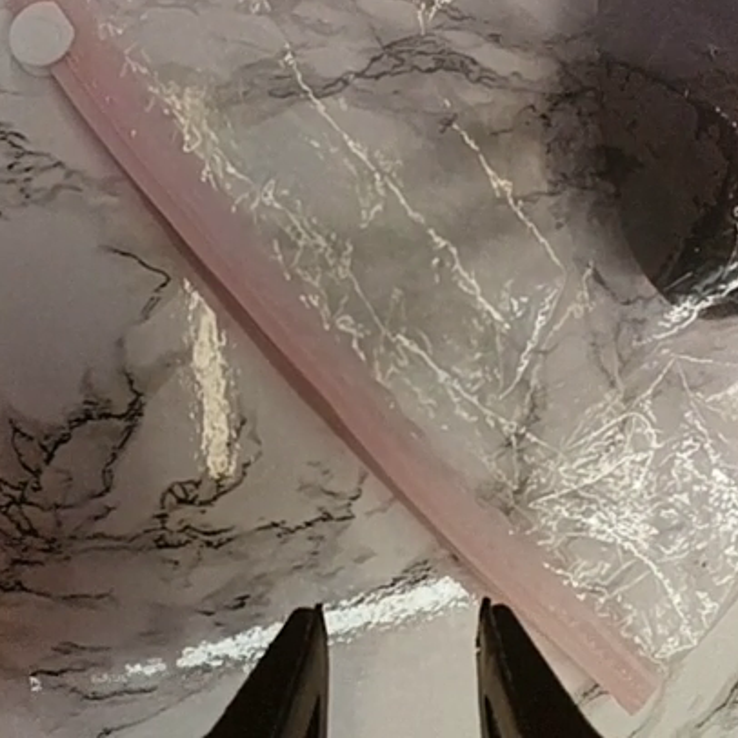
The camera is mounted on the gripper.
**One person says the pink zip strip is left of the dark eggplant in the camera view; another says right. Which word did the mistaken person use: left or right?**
Right.

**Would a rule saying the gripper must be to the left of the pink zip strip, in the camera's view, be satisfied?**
No.

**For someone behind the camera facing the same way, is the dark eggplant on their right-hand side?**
Yes.

